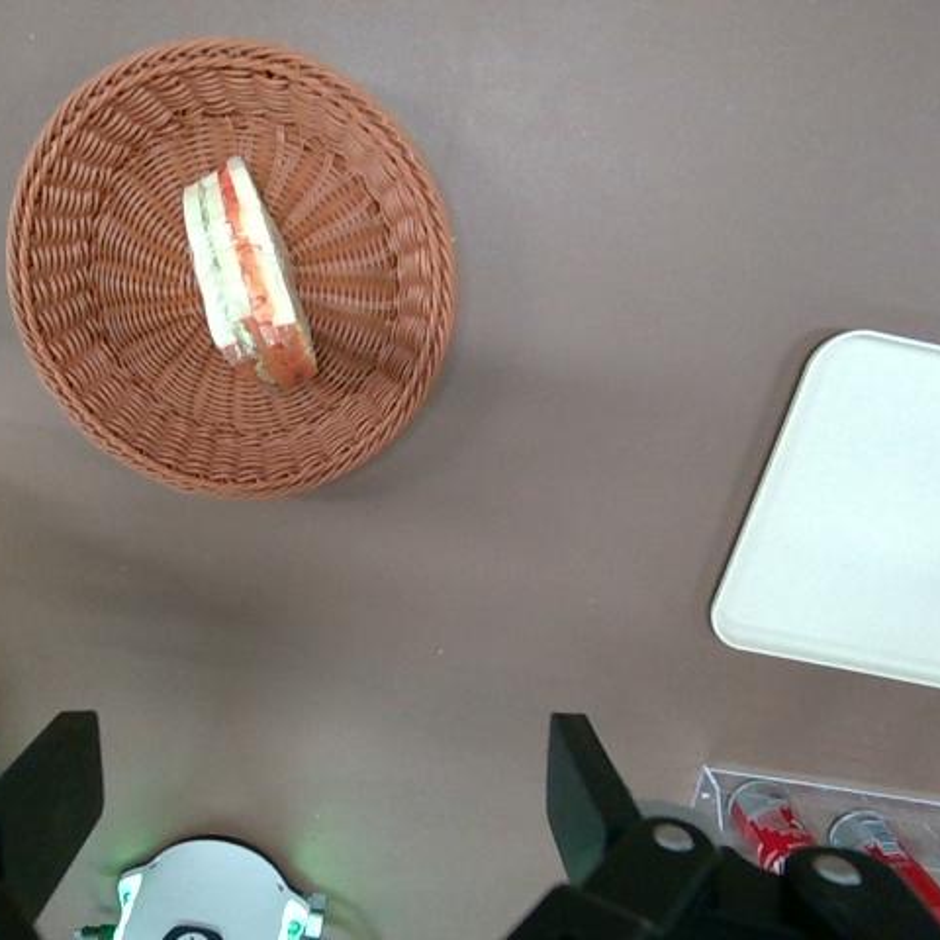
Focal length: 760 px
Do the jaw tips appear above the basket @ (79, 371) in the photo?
No.
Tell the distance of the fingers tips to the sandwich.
33.4 cm.
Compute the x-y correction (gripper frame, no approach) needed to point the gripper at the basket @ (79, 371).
Left: 20.2 cm, up: 6.6 cm.
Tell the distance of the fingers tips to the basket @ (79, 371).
44.2 cm.
